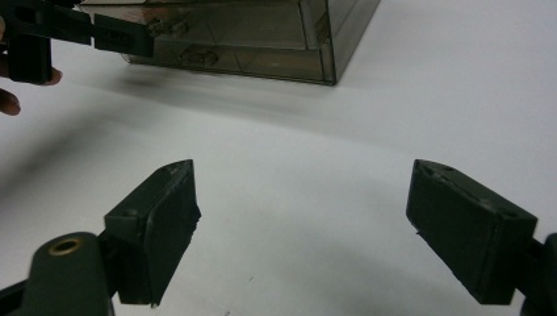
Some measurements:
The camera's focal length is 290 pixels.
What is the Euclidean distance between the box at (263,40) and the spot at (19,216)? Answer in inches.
8.2 inches
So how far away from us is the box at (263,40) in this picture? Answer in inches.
7.7 inches
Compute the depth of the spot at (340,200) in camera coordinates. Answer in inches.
5.7 inches
